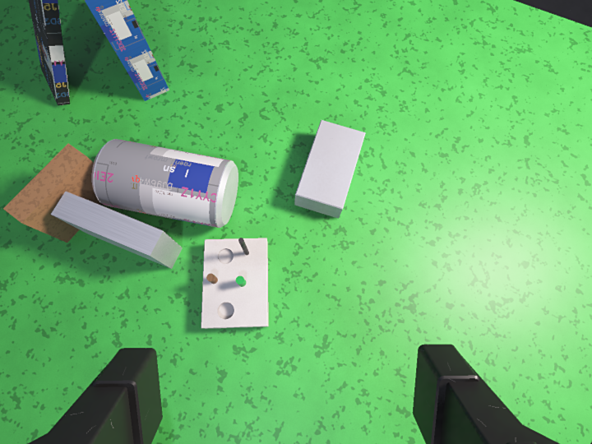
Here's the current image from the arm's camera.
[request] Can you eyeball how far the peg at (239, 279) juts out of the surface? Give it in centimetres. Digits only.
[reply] 1.9
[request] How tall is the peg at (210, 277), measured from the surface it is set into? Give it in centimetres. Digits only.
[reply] 1.7
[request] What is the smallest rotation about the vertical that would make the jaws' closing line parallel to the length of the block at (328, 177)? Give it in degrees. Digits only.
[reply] 72
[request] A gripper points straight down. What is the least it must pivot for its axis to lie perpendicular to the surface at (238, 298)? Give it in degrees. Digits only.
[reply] 0
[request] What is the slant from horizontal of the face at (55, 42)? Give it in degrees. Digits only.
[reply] 90
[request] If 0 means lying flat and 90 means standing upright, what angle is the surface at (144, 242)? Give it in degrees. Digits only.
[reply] 0
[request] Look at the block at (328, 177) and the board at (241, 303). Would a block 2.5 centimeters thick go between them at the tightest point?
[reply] yes
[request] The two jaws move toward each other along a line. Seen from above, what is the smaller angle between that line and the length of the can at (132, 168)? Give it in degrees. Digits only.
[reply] 12
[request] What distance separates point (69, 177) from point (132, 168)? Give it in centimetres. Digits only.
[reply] 5.5
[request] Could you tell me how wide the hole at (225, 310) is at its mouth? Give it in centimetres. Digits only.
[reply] 1.6
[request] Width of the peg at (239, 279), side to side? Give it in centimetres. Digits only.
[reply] 0.8
